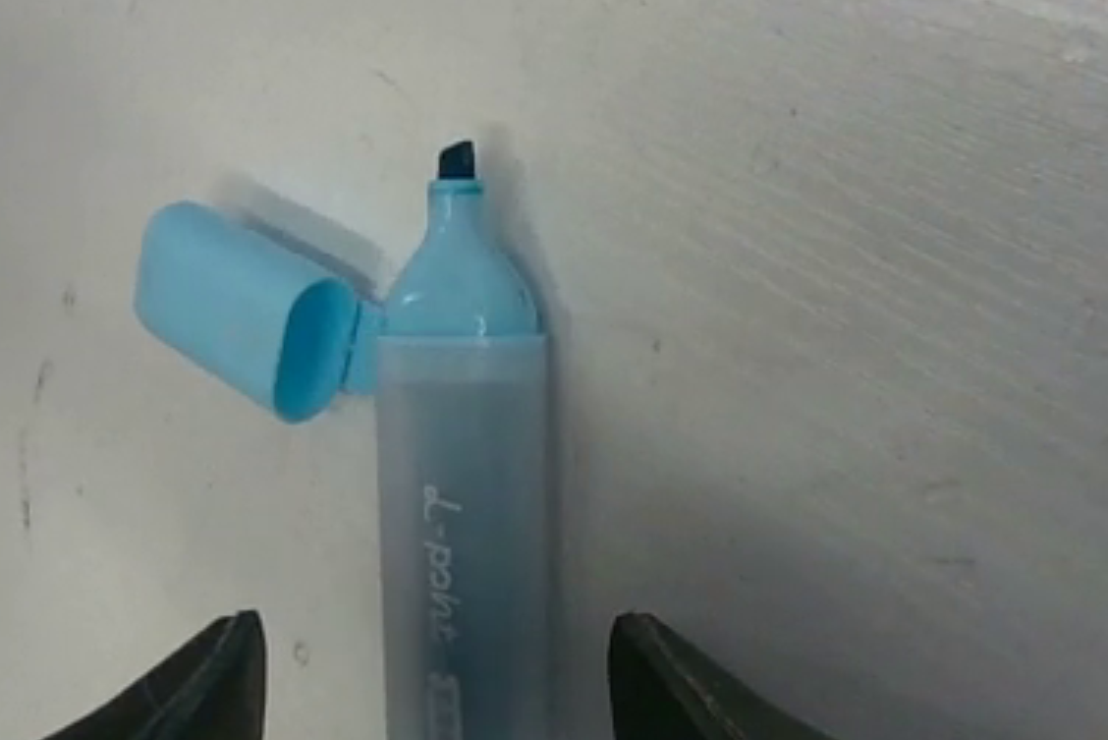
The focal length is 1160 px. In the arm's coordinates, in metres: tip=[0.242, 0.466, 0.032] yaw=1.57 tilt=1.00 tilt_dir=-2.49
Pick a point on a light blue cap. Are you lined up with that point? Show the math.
Light blue cap: at (237, 302)
Going straight down, the gripper lands at: (484, 587)
Error right in the image: about -0.041 m
Error up in the image: about 0.038 m
Image right, in the arm's axes = (cos(yaw), sin(yaw)) = (cos(1.57), sin(1.57)) = (0.001, 1.000)
Image up, in the arm's axes = (-sin(yaw), cos(yaw)) = (-1.000, 0.001)
Move = error right * image right + error up * image up = -0.041 * (0.001, 1.000) + 0.038 * (-1.000, 0.001) = (-0.038, -0.041) m
New position = tip + move = (0.242, 0.466) + (-0.038, -0.041) = (0.204, 0.425) m
Distance to move = sqrt((-0.038)^2 + (-0.041)^2) = 0.056 m
Lined up (within 0.02 m)? 0.056 >= 0.02, so no
